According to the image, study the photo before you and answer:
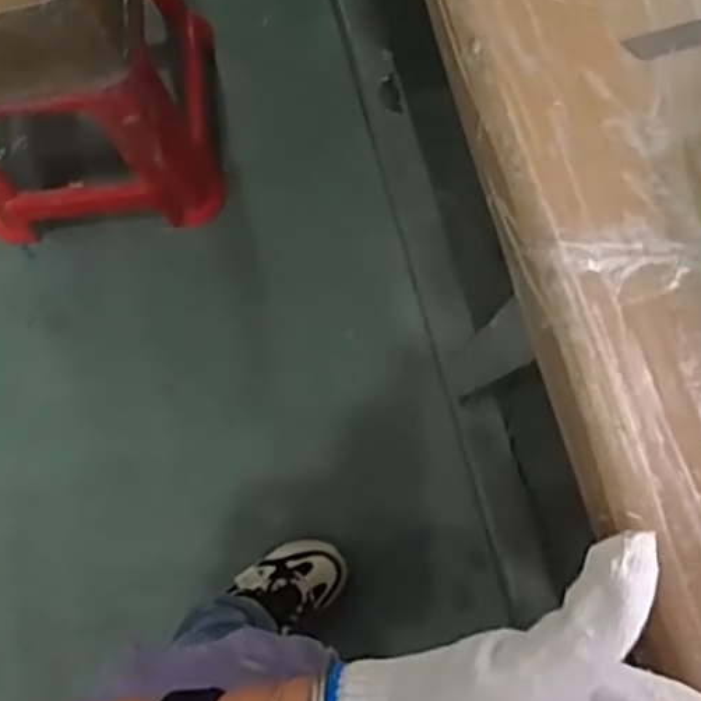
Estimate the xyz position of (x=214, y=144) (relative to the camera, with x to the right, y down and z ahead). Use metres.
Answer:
(-0.233, -0.353, 1.358)

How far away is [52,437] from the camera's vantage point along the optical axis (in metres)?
1.311

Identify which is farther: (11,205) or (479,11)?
(11,205)

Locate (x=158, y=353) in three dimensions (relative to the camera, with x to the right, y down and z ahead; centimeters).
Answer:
(-31.2, 0.1, 133.1)

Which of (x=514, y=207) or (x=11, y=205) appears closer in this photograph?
(x=514, y=207)

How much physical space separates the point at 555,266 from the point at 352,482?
84.4cm

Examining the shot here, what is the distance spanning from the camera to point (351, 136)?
4.457ft

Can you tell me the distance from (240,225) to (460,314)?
1.419ft

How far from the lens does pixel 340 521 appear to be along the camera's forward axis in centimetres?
128.0

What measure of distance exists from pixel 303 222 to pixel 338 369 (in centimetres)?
24.6

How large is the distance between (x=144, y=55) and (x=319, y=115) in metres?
0.464

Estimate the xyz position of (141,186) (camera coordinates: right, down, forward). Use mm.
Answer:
(-313, -247, 1196)

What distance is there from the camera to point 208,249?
1327 millimetres

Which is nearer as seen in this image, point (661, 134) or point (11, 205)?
point (661, 134)

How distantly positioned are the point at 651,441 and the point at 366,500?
83.4 cm

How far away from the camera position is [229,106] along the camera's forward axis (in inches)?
54.01

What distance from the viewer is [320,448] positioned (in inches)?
51.47

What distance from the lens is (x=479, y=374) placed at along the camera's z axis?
37.23 inches

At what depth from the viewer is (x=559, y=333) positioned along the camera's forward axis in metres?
0.494

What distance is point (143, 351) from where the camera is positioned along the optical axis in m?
1.326

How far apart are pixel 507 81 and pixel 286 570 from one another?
0.844 meters
